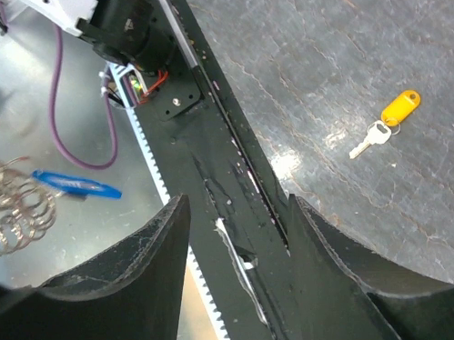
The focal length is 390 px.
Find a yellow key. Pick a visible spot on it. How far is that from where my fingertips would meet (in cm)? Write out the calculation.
Where the fingertips would meet: at (237, 204), depth: about 14.9 cm
Yellow key: at (407, 102), depth: about 43.1 cm
Ahead = object depth - fingertip depth = 43.1 - 14.9 = 28.2 cm
Right of the fingertips: about 18.3 cm
Down from the fingertips: about -7.9 cm
Total distance = sqrt(ahead^2 + right^2 + down^2) = sqrt(28.2^2 + 18.3^2 + (-7.9)^2) = 34.5 cm
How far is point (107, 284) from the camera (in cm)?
7.3
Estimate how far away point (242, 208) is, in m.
0.487
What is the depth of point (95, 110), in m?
0.599
